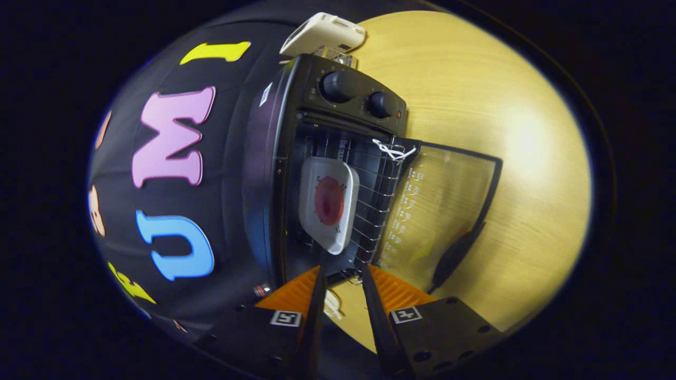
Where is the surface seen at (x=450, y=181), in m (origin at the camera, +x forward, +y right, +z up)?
(0.208, 0.150, 0.025)

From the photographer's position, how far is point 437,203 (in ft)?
0.746

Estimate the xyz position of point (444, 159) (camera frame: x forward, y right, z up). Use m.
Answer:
(0.210, 0.145, 0.061)

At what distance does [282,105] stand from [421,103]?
0.730 feet

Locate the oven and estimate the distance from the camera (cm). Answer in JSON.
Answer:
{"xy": [338, 105], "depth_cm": 13.9}

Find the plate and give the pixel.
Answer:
(327,203)

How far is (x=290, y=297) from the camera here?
87 mm

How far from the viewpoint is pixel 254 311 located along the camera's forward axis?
61 mm

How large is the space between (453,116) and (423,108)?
0.175 feet

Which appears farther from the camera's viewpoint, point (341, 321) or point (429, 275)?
point (341, 321)

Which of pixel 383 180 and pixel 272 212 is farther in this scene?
pixel 383 180

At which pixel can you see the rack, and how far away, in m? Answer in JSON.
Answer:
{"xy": [377, 200], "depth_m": 0.249}

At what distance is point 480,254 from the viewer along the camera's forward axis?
0.173 metres

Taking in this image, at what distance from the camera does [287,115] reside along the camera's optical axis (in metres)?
0.116

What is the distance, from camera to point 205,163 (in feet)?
1.338

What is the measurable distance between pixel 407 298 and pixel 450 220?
17.8cm

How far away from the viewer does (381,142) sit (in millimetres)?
215

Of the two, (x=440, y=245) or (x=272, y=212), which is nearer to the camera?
(x=272, y=212)

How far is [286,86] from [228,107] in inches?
19.32

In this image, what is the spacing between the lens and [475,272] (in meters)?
0.174
